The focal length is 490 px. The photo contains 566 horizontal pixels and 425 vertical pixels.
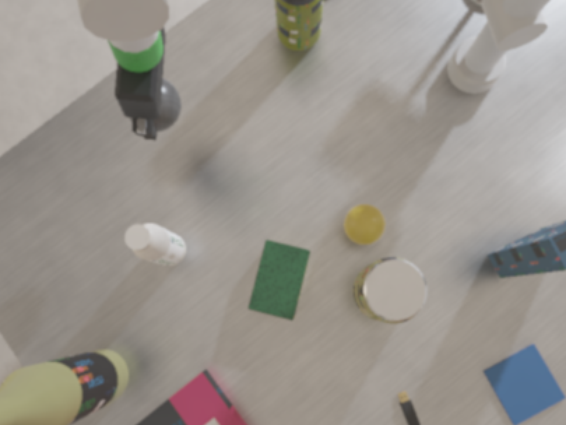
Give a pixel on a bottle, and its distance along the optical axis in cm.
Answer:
(155,243), 59.8 cm

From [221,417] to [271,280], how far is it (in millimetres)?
192

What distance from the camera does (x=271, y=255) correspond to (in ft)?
2.213

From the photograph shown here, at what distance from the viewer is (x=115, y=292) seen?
0.712 m

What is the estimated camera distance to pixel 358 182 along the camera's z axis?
728 millimetres

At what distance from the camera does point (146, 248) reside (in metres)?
0.580

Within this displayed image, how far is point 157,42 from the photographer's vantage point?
0.418 meters

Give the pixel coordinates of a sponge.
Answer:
[278, 280]

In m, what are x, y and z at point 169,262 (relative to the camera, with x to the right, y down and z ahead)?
(-0.156, 0.069, 0.678)

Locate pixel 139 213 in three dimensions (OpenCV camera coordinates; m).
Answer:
(-0.213, 0.001, 0.732)

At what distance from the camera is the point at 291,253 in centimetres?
67.4

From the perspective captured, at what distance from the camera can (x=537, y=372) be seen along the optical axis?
666 mm

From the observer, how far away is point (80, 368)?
568 millimetres
